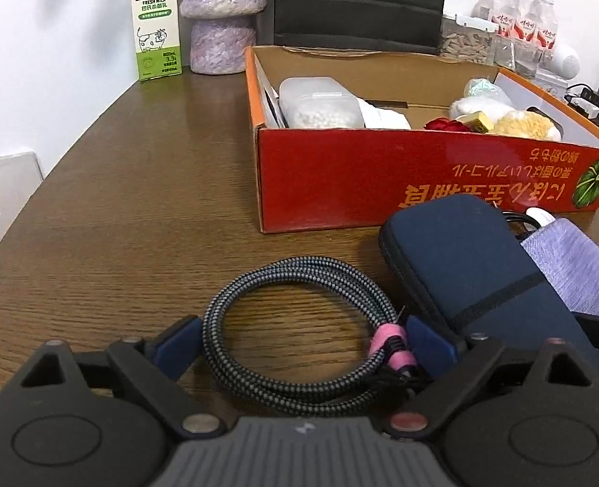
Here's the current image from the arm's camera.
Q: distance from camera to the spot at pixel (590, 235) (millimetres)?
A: Roughly 235 mm.
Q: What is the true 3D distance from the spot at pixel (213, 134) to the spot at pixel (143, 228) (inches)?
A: Looks like 5.7 in.
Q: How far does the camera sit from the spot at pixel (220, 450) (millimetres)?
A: Roughly 52 mm.
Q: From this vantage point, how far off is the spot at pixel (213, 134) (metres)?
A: Looks like 0.331 m.
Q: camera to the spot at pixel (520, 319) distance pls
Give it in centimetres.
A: 13.0 cm.
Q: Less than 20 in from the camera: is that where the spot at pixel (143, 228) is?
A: Yes.
